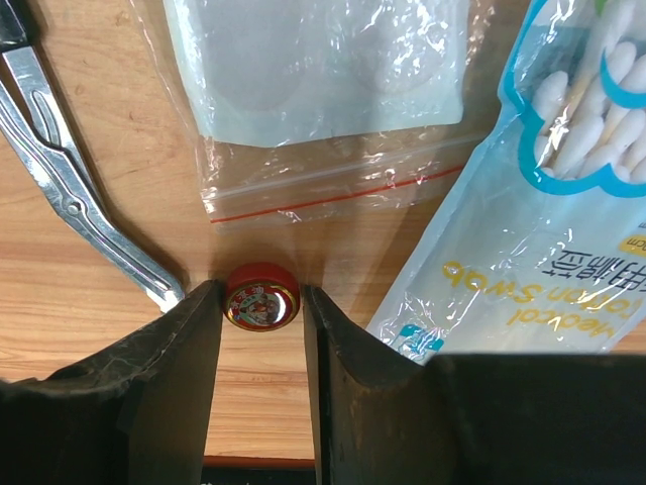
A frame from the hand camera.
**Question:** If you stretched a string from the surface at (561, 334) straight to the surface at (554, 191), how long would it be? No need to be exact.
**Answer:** 6 cm

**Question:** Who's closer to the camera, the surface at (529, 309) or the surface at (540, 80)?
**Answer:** the surface at (540, 80)

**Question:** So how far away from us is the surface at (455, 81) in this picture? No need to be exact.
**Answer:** 11 cm

